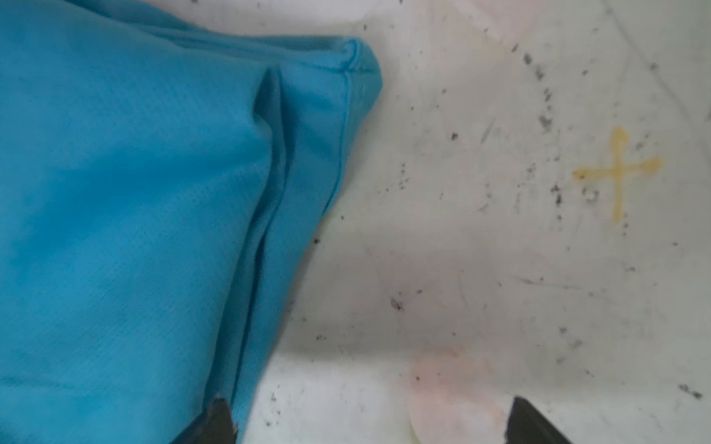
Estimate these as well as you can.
Guess how far the spot at column 412, row 200 is from the lens. Measure in centimeters. -> 10.6
Is it more than 23 centimeters from the camera to the spot at column 291, row 182? -> Nope
If you measured straight from the spot at column 180, row 417 to the spot at column 291, row 182 with a ruler, what would you get? Measure in centimeters. -> 7.3
In this picture, how far from the camera is the spot at column 346, row 250? Measure in centimeters. -> 11.1
